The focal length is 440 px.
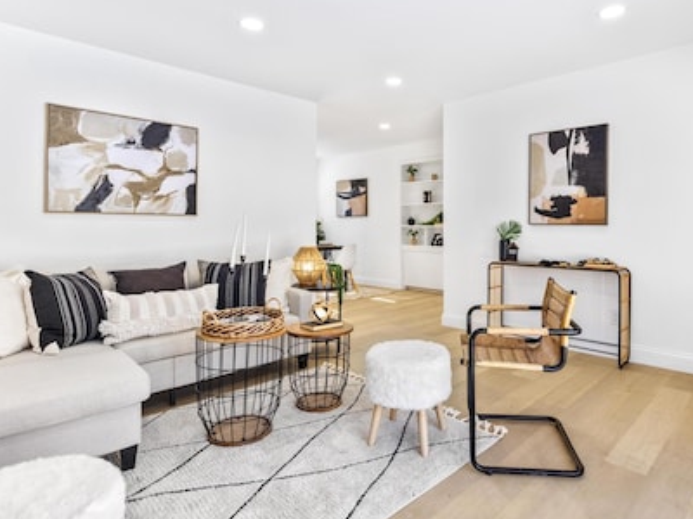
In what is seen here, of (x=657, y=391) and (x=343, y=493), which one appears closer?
(x=343, y=493)

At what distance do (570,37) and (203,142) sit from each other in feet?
10.3

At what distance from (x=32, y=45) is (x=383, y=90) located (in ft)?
8.98

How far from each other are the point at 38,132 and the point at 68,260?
93 centimetres

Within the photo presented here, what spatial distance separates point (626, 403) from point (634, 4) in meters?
2.49

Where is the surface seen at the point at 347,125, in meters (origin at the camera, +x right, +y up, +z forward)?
(0.05, 1.83, 5.90)

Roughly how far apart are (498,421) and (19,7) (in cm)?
384

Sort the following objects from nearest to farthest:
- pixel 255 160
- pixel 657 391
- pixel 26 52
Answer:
pixel 657 391, pixel 26 52, pixel 255 160

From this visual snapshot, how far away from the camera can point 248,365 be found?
326 centimetres

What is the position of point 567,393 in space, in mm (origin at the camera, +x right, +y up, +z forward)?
(1484, -886, 2847)

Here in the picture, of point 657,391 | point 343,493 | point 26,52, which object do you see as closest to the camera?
point 343,493

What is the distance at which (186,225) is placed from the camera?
4.09 metres

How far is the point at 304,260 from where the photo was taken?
3.39m

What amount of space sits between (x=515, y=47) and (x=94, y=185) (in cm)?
336

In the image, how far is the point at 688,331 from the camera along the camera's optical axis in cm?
307

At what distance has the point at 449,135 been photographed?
183 inches

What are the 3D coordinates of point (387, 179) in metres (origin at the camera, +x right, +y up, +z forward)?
(0.75, 1.41, 7.51)

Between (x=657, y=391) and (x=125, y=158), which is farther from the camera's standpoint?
(x=125, y=158)

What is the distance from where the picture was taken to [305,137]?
4736mm

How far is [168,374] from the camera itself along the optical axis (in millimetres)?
2994

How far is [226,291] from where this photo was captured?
11.2ft

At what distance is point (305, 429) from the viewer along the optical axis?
2565mm

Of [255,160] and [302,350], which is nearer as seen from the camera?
[302,350]
